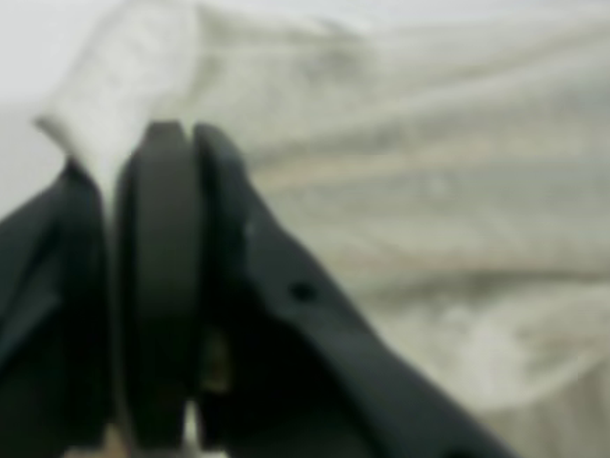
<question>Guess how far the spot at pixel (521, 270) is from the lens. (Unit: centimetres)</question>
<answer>19.2</answer>
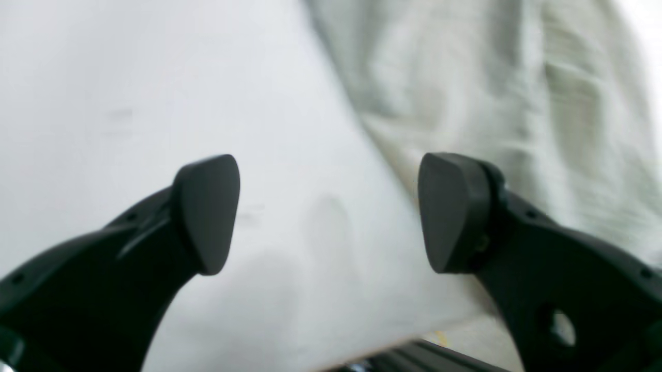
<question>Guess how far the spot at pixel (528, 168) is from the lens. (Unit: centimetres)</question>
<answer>20.6</answer>
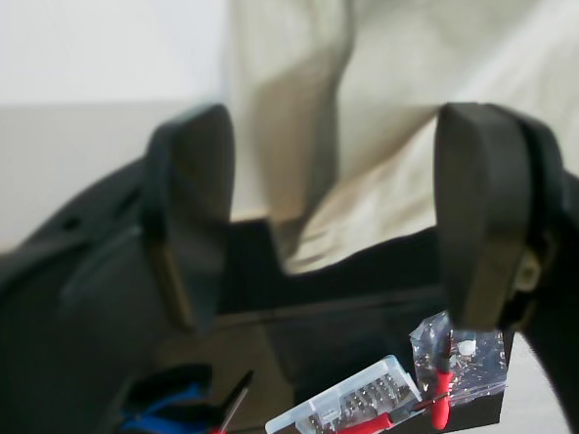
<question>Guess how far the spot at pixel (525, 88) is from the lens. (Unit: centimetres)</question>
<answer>12.9</answer>
